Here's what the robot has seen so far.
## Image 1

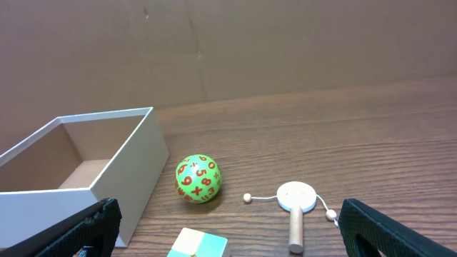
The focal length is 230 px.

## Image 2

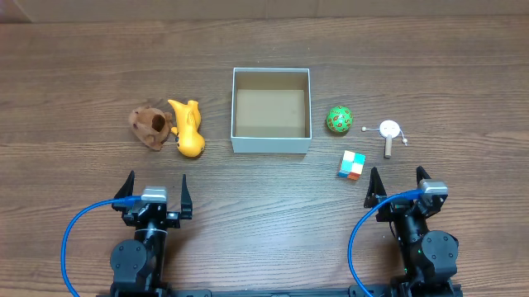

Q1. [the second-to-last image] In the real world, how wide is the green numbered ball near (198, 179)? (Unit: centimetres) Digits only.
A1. 6.2

